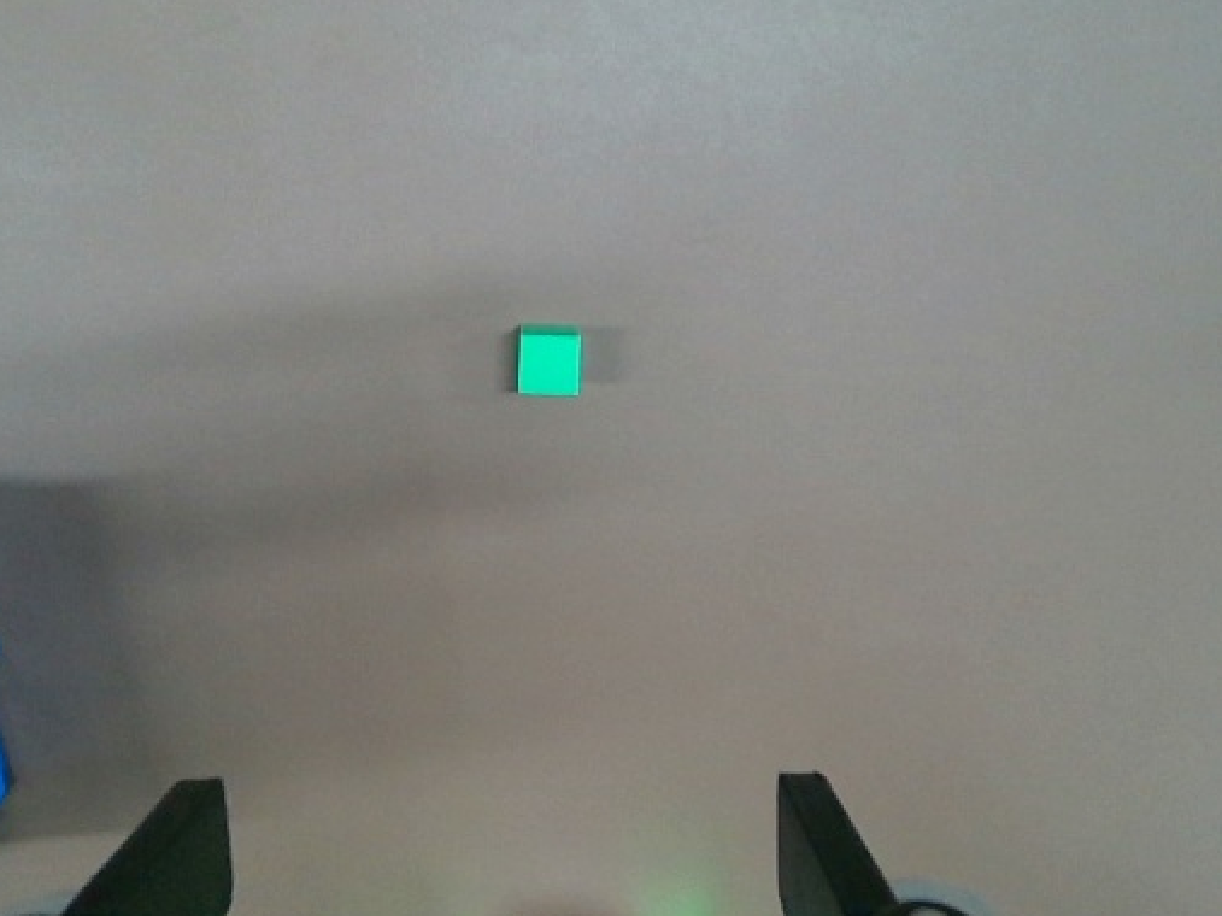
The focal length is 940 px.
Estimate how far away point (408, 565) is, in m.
0.60
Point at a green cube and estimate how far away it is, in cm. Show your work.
Position in the image: (548, 350)
Edge pixels: (550, 329), (550, 394)
Size in pixels = 394 - 329 = 65 px
True size ≈ 3.7 cm
Distance from the camera = focal length × true size / size in pixels = 940 × 3.7 / 65 = 53.5 cm
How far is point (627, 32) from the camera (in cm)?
51.0
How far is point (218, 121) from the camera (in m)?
0.52
